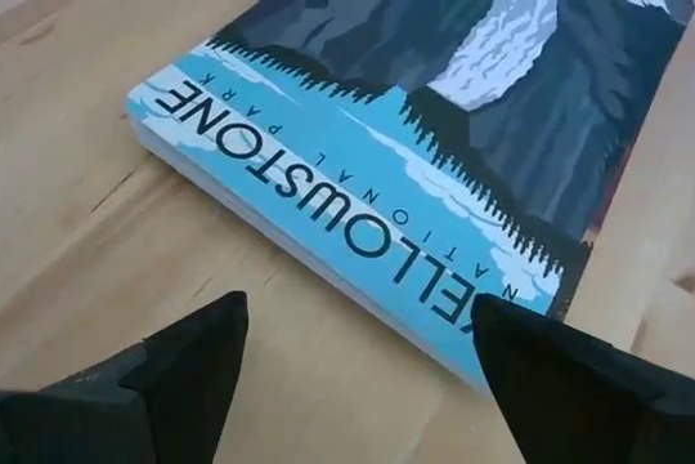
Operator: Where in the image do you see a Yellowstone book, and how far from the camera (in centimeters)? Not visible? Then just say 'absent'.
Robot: (434, 168), 15 cm
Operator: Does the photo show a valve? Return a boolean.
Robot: false
